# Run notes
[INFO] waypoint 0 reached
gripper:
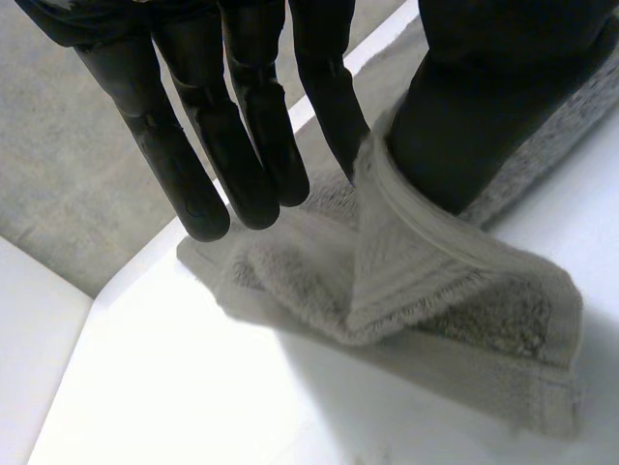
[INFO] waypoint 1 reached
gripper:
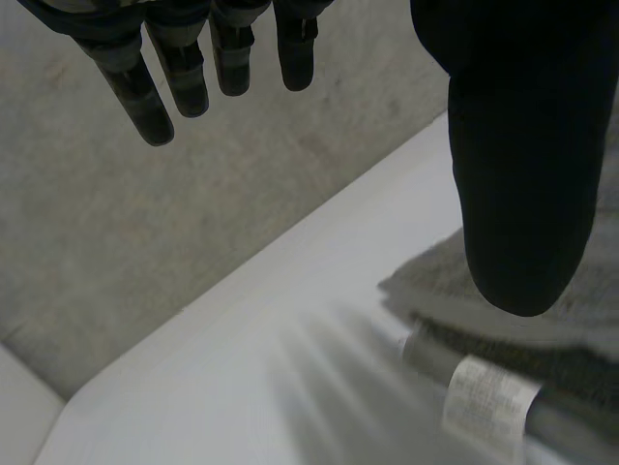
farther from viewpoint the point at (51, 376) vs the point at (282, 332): The point at (51, 376)
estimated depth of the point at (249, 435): 34 centimeters
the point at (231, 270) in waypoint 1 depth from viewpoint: 68 centimeters
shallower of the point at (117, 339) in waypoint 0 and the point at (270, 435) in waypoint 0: The point at (270, 435) in waypoint 0
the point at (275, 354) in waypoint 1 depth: 43 centimeters
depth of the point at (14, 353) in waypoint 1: 60 centimeters
